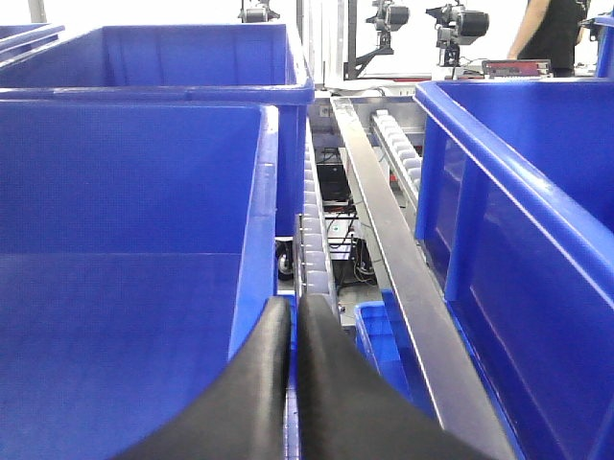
camera depth of the steel rail at x=403, y=288 - 410 mm
camera depth of the surface at x=432, y=203 - 474 mm
camera depth of the surface at x=366, y=144 - 759 mm
